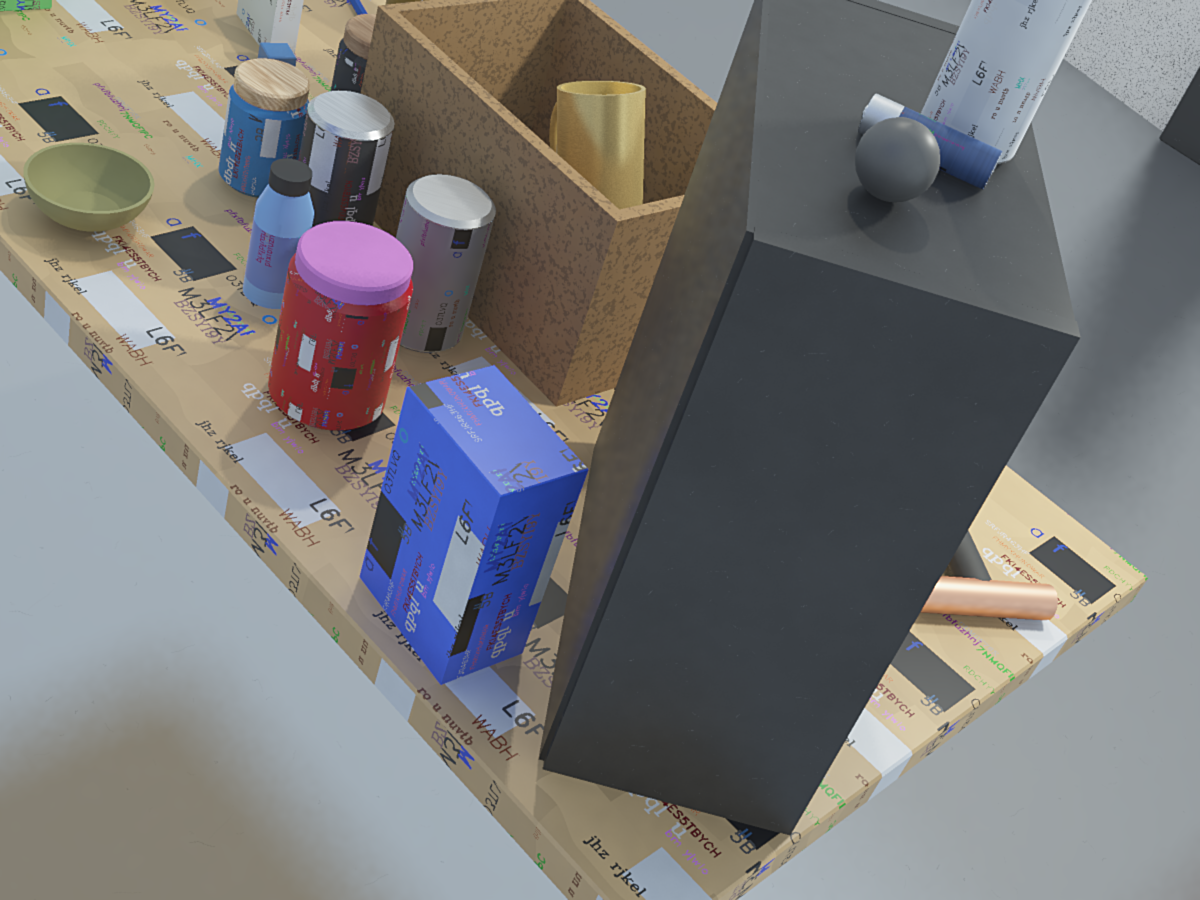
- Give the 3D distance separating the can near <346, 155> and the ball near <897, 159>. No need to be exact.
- 0.6 meters
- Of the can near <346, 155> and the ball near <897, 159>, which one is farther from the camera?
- the can
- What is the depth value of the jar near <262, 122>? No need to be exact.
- 1.3 meters
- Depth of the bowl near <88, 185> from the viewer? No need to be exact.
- 1.2 meters
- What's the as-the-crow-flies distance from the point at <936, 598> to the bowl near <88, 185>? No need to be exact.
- 0.7 meters
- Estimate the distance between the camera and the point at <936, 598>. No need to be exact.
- 1.1 meters
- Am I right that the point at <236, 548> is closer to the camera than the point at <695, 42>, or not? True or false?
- true
